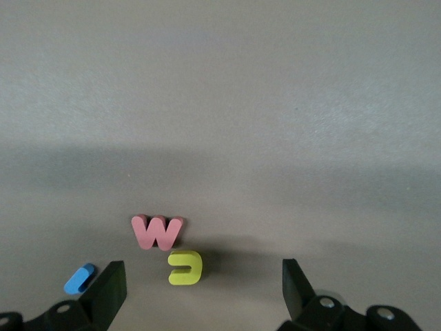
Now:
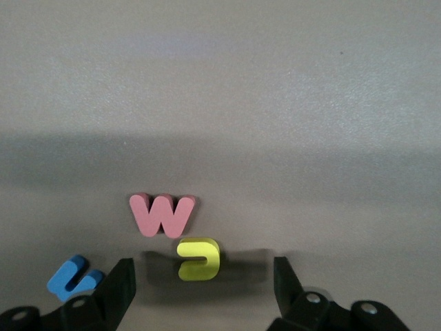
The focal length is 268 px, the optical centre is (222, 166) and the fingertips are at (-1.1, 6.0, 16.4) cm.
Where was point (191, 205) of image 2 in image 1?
[179, 225]
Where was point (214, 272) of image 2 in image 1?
[197, 278]
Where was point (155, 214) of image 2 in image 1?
[151, 231]
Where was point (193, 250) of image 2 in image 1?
[181, 261]
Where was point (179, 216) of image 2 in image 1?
[170, 234]
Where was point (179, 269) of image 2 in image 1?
[169, 275]
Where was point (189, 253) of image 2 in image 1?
[177, 262]
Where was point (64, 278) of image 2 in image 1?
[77, 282]
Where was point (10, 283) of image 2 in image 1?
[34, 285]
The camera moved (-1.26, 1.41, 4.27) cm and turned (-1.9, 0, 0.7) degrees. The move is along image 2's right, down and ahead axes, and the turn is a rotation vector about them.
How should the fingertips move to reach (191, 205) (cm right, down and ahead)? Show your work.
In image 1: (179, 225)
Lens distortion: small
Without the rotation = (179, 225) rotated by (1.9, 0, -0.7) degrees = (180, 216)
Shift in x = 180 − 191 = -11 px
Pixels from centre = 180 − 222 = -42 px
Depth = (focal length × move right − pixels from centre × move ahead) / shift = (268 × (-1.26) − (-42) × 4.27) / (-11) = (-337.68 − (-179.34)) / (-11) = -158.34 / (-11) = 14.4 cm
Right of the camera = (x − centre x) × depth / focal length = (191 − 222) × 14.4 / 268 = -1.7 cm
Down from the camera = (y − centre y) × depth / focal length = (205 − 166) × 14.4 / 268 = 2.1 cm
Offset = (right, down, depth) − fingertips = (-1.7, 2.1, 14.4) − (-1.1, 6.0, 16.4) = (-0.6, -3.9, -2.0) cm
Between the fingers? no
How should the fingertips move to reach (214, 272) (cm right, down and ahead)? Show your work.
In image 1: (197, 278)
Lens distortion: small
Without the rotation = (197, 278) rotated by (1.9, 0, -0.7) degrees = (199, 268)
Shift in x = 199 − 214 = -15 px
Pixels from centre = 199 − 222 = -23 px
Depth = (focal length × move right − pixels from centre × move ahead) / shift = (268 × (-1.26) − (-23) × 4.27) / (-15) = (-337.68 − (-98.21)) / (-15) = -239.47 / (-15) = 16.0 cm
Right of the camera = (x − centre x) × depth / focal length = (214 − 222) × 16.0 / 268 = -0.5 cm
Down from the camera = (y − centre y) × depth / focal length = (272 − 166) × 16.0 / 268 = 6.3 cm
Offset = (right, down, depth) − fingertips = (-0.5, 6.3, 16.0) − (-1.1, 6.0, 16.4) = (0.6, 0.3, -0.4) cm
Between the fingers? yes
